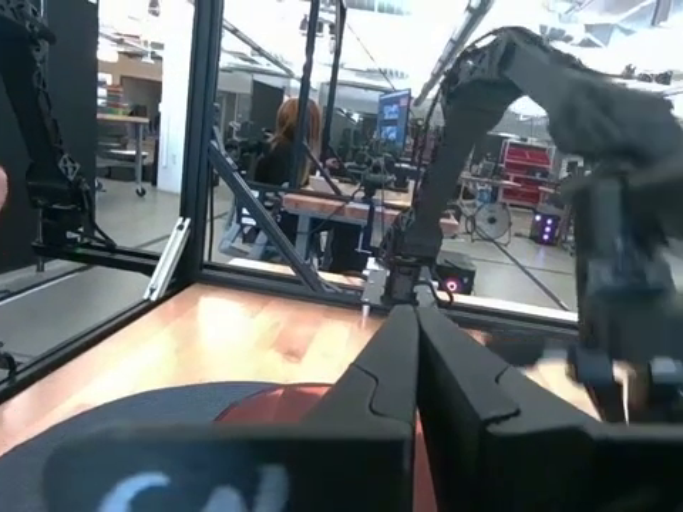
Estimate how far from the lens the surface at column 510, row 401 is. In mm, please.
61 mm

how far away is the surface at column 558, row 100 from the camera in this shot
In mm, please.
399 mm

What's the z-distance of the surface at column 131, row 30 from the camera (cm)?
430.1 cm

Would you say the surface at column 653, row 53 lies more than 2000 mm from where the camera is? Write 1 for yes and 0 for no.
1

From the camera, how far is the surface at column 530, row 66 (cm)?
44.9 cm

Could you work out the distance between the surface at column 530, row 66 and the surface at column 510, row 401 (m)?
0.469 m

